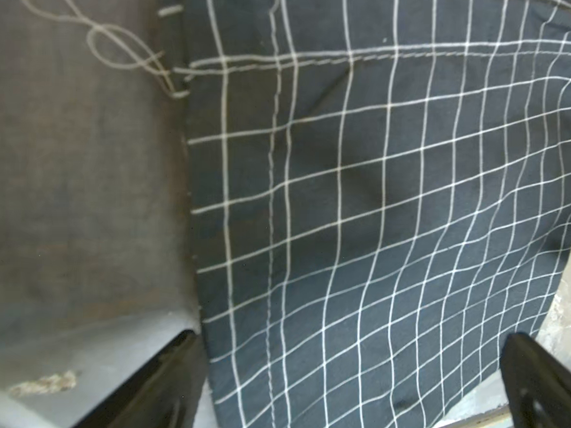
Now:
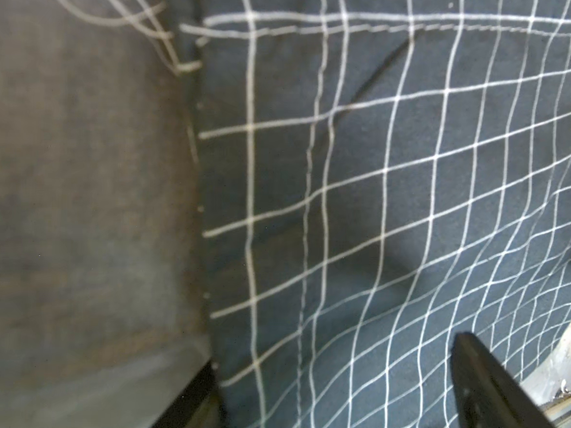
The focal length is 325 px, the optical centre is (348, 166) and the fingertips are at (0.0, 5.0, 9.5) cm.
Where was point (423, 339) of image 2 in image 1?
[392, 317]
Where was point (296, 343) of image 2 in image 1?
[266, 301]
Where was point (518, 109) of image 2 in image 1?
[462, 118]
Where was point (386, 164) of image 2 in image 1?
[339, 164]
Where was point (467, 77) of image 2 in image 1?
[407, 94]
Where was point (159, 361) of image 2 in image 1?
[162, 313]
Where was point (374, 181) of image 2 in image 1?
[329, 177]
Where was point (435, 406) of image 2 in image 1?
[407, 381]
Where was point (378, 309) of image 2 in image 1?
[344, 285]
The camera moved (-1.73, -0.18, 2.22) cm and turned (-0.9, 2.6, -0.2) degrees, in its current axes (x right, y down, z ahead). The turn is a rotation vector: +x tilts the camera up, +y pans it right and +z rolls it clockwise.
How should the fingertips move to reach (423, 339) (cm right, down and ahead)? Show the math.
Match in image 1: (392, 317)
Lens distortion: small
With the camera's turn undone = (392, 317) rotated by (0.9, -2.6, 0.2) degrees = (376, 310)
Parallax in x = 376 − 423 = -47 px
Pixels from centre = 376 − 348 = 28 px
Depth = (focal length × move right − pixels from centre × move ahead) / parallax = (325 × (-1.73) − 28 × 2.22) / (-47) = (-562.25 − 62.16) / (-47) = -624.41 / (-47) = 13.3 cm
Right of the camera ≈ 3.1 cm
Down from the camera ≈ 6.7 cm
Offset = (right, down, depth) − fingertips = (3.1, 6.7, 13.3) − (0.0, 5.0, 9.5) = (3.1, 1.7, 3.8) cm
Between the fingers? no
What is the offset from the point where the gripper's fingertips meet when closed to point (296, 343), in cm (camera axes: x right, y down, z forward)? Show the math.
Match in image 1: (266, 301)
Lens distortion: small
With the camera's turn undone = (266, 301) rotated by (0.9, -2.6, 0.2) degrees = (250, 296)
Parallax in y = 296 − 343 = -47 px
Pixels from centre = 296 − 166 = 130 px
Depth = (focal length × move down − pixels from centre × move ahead) / parallax = (325 × (-0.18) − 130 × 2.22) / (-47) = (-58.5 − 288.6) / (-47) = -347.1 / (-47) = 7.4 cm
Right of the camera ≈ -1.2 cm
Down from the camera ≈ 3.8 cm
Offset = (right, down, depth) − fingertips = (-1.2, 3.8, 7.4) − (0.0, 5.0, 9.5) = (-1.2, -1.2, -2.1) cm
Between the fingers? no
